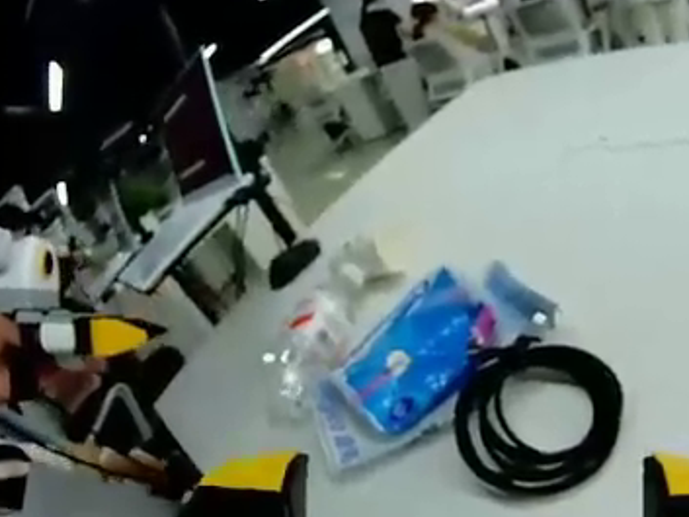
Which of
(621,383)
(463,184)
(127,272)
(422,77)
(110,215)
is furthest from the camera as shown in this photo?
(422,77)

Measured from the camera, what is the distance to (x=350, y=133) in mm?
4361

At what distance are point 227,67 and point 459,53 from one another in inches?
135.18

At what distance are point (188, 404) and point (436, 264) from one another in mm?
384

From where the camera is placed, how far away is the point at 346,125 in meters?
4.348

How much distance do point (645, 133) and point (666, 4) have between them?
2472 mm

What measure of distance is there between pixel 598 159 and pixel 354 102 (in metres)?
3.878

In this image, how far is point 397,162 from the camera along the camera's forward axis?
0.829 m

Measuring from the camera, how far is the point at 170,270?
1.973 ft

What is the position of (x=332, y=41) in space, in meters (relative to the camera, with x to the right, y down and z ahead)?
(-0.286, -2.585, 4.535)

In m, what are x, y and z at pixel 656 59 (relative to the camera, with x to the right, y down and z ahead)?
(0.640, -0.453, 0.628)

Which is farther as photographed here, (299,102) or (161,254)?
(299,102)

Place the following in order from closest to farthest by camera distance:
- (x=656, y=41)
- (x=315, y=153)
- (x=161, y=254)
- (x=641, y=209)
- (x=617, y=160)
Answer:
(x=641, y=209) → (x=617, y=160) → (x=161, y=254) → (x=656, y=41) → (x=315, y=153)

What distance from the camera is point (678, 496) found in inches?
2.39

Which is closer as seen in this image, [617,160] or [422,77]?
[617,160]

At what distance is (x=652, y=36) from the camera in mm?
1856

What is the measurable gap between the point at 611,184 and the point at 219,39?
217.46 inches

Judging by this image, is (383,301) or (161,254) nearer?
(383,301)

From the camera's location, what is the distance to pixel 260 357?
0.505 meters

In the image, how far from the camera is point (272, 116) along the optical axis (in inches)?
194.49

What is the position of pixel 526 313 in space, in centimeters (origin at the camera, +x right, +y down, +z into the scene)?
(13.3, 4.1, 28.4)

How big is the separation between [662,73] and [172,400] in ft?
3.346

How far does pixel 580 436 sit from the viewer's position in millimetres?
206
